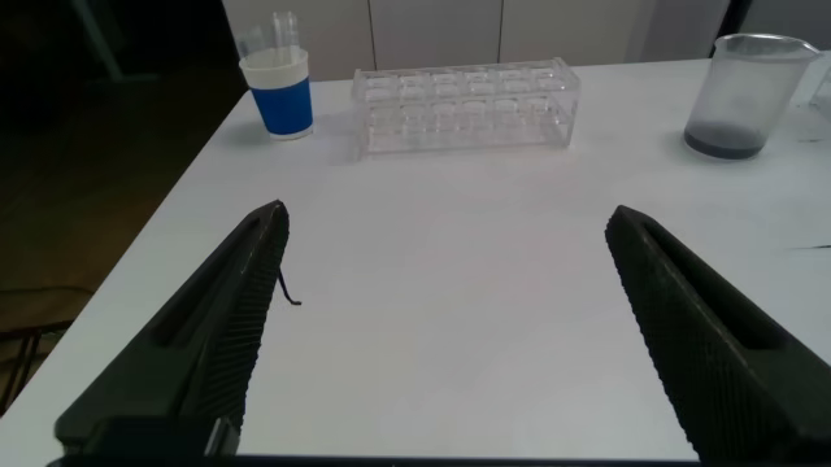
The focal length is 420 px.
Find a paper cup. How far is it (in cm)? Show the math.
Location: (275, 66)
Endpoints: (272, 48), (280, 138)
Apparent span = sqrt((280 - 272)^2 + (138 - 48)^2) = 90 px
Real span ≈ 10.4 cm
Depth = focal length * real span / apparent span = 420 * 10.4 / 90 = 48.5 cm
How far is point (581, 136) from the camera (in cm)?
48.3
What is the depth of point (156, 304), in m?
0.33
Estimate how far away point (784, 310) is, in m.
0.29
